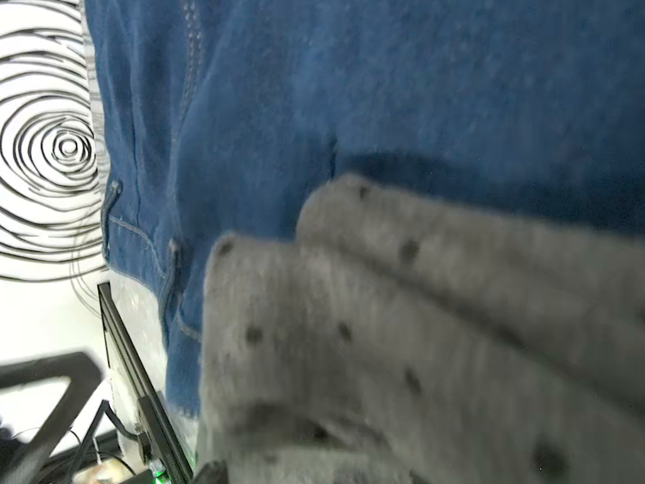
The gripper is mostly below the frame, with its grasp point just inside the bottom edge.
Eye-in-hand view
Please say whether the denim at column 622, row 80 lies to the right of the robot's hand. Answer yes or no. yes
